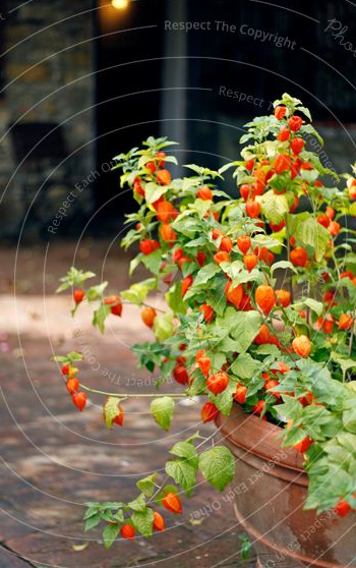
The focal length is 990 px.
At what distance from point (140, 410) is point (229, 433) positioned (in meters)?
2.08

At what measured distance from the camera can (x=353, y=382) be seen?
2.09m

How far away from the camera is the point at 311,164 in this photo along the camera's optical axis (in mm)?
2566

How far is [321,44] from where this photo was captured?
7.27 m

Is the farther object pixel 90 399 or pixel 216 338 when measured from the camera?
pixel 90 399

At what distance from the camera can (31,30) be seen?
8.17 metres

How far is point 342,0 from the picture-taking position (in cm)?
706

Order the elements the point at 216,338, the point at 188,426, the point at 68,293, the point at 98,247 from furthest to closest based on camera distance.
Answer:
the point at 98,247 > the point at 68,293 > the point at 188,426 > the point at 216,338

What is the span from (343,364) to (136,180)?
86cm

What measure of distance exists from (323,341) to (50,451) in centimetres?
173

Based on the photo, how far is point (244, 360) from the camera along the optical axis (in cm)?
232

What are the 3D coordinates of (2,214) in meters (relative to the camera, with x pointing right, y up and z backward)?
(-1.50, 0.60, -8.44)

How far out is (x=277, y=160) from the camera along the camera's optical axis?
2.43 m

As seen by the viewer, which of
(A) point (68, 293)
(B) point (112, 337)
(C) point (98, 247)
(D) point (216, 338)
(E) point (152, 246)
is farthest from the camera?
(C) point (98, 247)

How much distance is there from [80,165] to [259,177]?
6303 mm

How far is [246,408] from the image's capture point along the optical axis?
2.48 m

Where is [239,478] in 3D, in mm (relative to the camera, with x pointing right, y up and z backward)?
(159, -503, -2542)

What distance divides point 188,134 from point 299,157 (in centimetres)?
622

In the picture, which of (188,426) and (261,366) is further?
(188,426)

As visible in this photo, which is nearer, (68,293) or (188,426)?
(188,426)

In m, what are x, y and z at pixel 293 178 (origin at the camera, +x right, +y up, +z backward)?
(0.29, 0.27, -2.50)

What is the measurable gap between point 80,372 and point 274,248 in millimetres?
2623

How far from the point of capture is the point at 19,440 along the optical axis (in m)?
4.10
